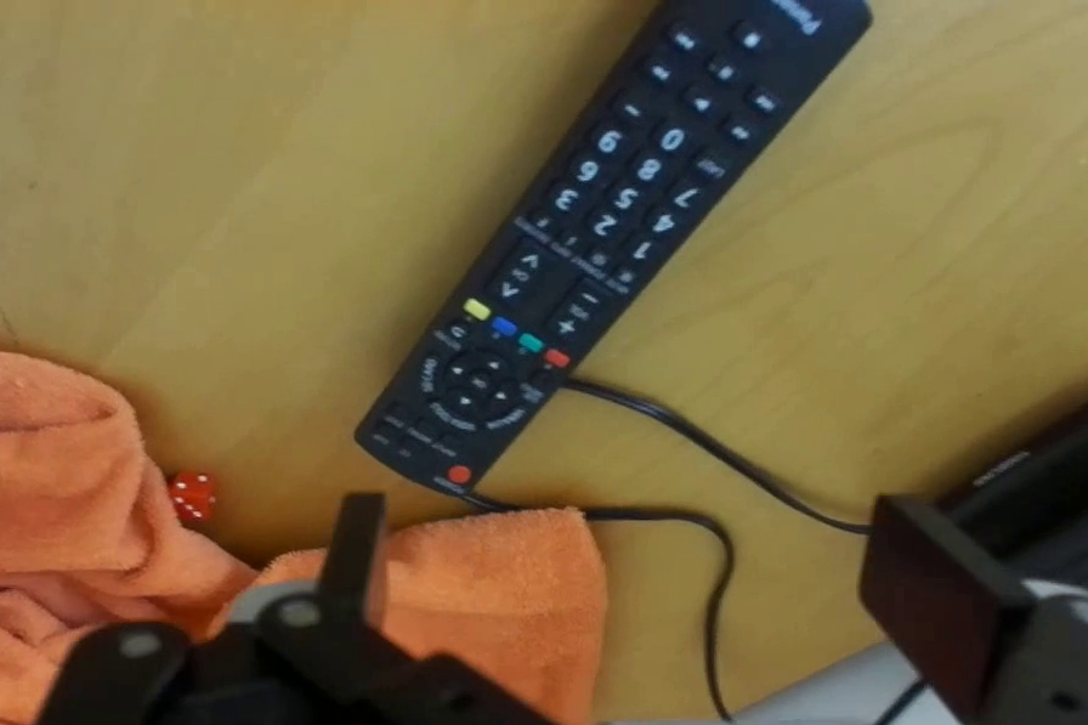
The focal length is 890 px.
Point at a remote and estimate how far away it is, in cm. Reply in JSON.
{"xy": [725, 64], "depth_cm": 24.4}
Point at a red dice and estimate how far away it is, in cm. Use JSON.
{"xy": [191, 487], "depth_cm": 39.1}
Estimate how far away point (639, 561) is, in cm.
39.6
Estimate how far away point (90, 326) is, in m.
0.349
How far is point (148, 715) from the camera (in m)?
0.095
